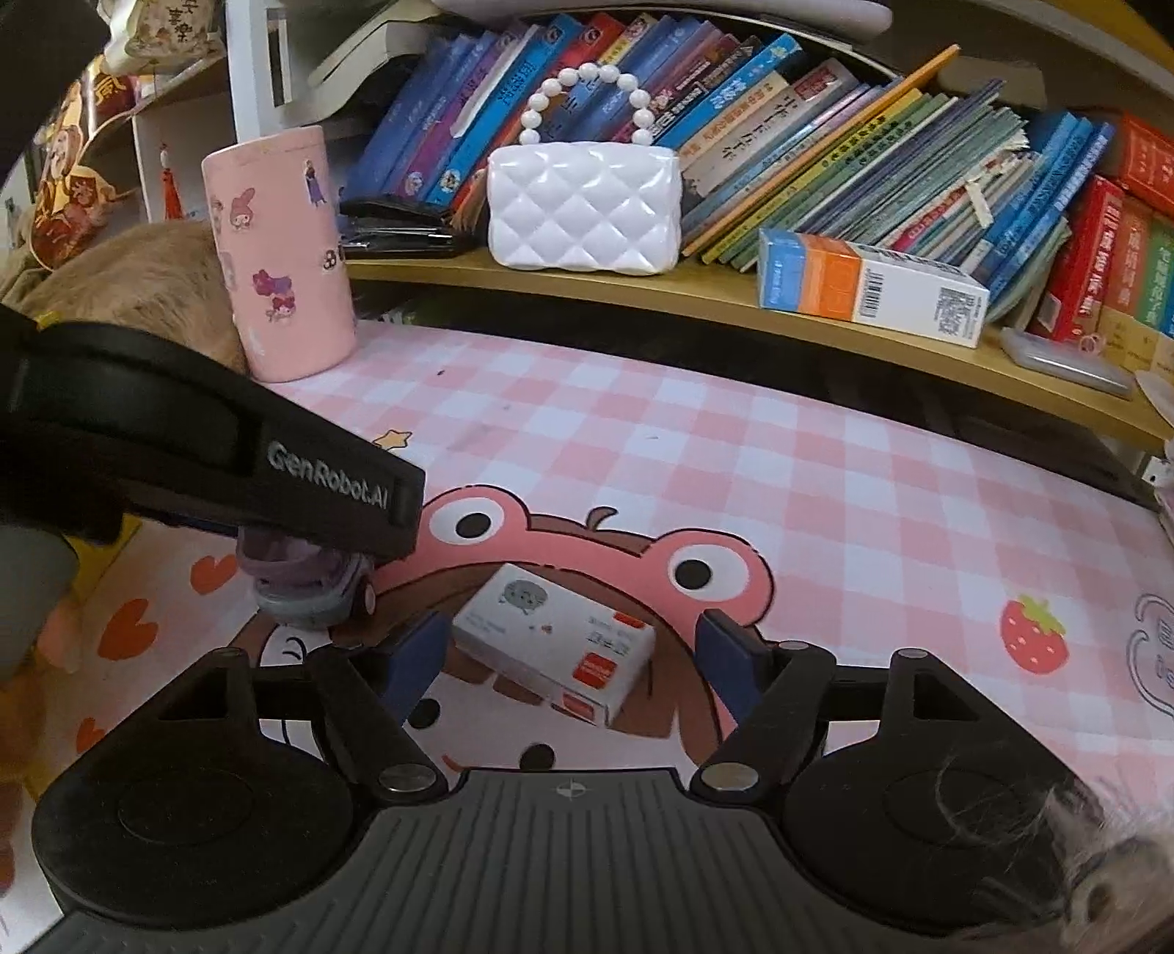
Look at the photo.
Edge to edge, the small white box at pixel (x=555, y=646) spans three centimetres.
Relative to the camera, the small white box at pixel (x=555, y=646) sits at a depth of fifteen centimetres.
